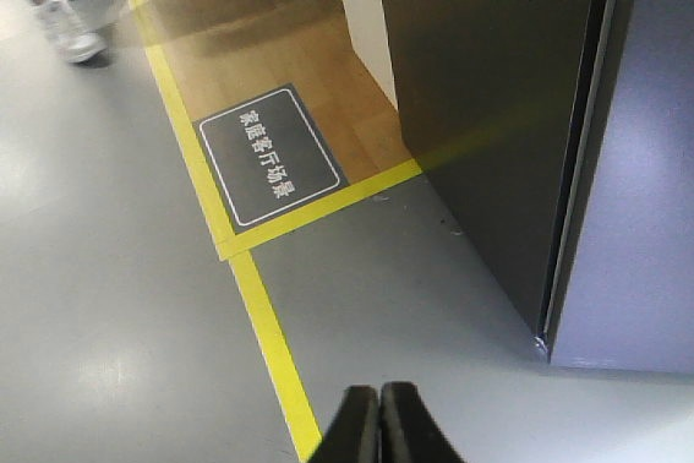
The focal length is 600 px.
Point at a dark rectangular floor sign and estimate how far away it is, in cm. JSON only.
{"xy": [273, 164], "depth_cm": 152.5}
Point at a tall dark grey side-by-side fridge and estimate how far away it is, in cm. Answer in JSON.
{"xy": [596, 140], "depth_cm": 64.3}
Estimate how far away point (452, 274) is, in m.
1.272
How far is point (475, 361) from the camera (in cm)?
117.1
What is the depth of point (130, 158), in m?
1.620
